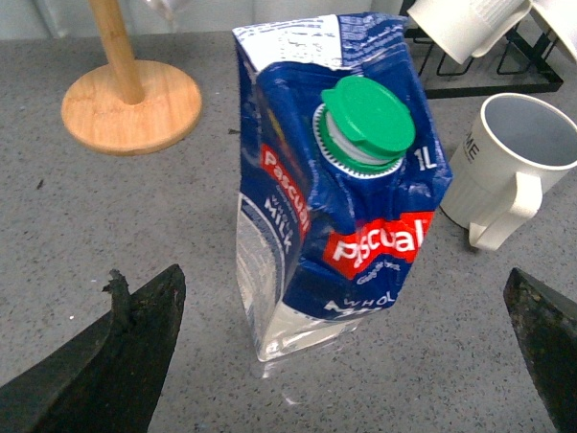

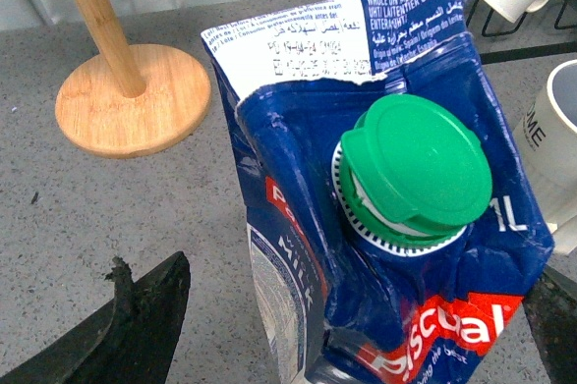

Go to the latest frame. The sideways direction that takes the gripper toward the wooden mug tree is left.
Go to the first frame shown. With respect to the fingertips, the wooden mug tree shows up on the left side of the frame.
